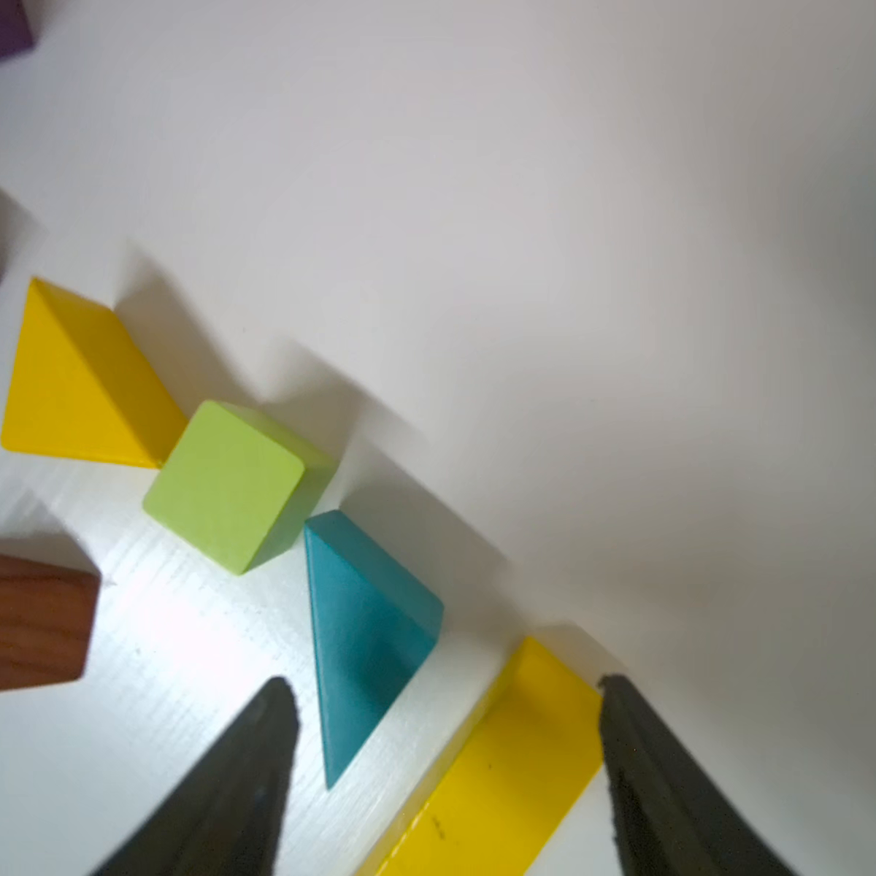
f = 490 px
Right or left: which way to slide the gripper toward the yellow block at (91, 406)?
left
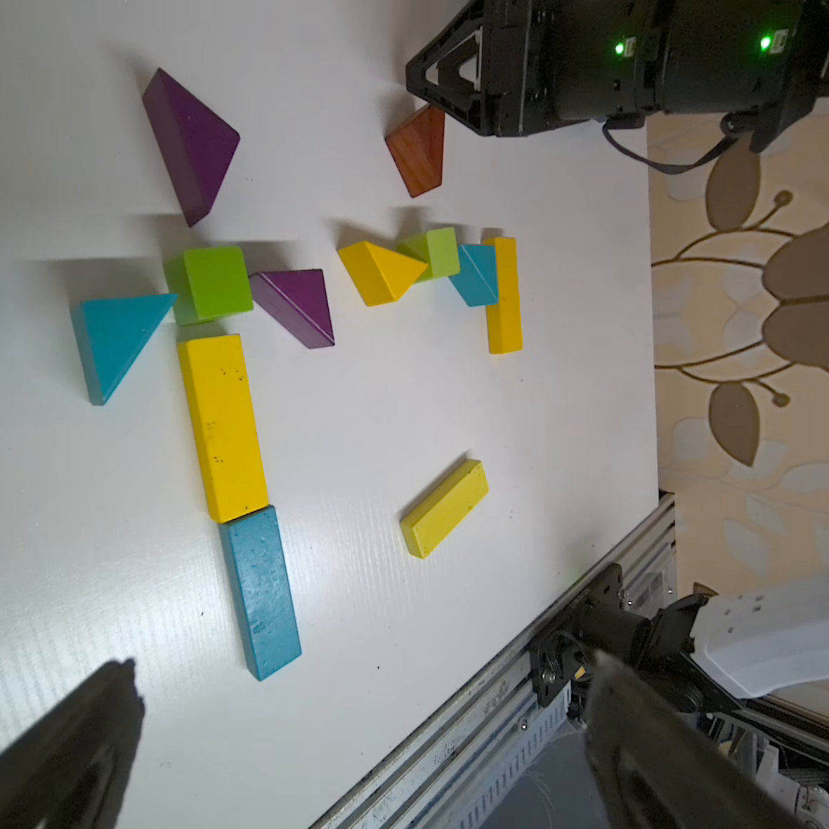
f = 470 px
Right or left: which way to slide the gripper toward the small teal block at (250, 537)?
left
